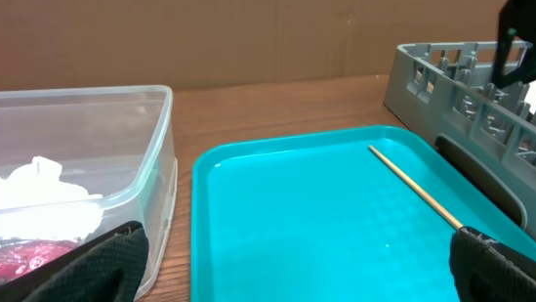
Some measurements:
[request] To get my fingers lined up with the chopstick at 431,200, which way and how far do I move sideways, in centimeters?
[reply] right: 14.4
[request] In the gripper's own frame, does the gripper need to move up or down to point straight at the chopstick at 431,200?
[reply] down
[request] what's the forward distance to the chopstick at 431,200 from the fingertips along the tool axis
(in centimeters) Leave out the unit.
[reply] 20.6
